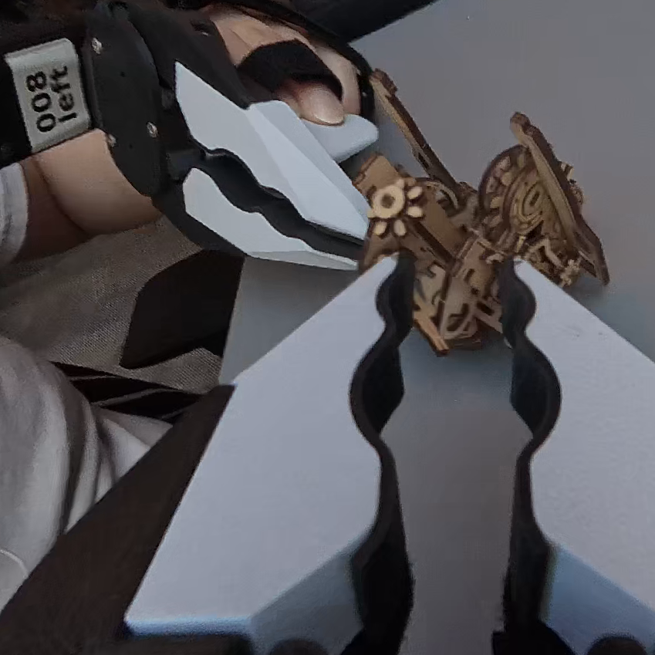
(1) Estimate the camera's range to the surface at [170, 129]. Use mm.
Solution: 265
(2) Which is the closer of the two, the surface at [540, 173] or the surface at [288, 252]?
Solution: surface at [540, 173]
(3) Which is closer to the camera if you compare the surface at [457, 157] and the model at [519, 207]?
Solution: model at [519, 207]
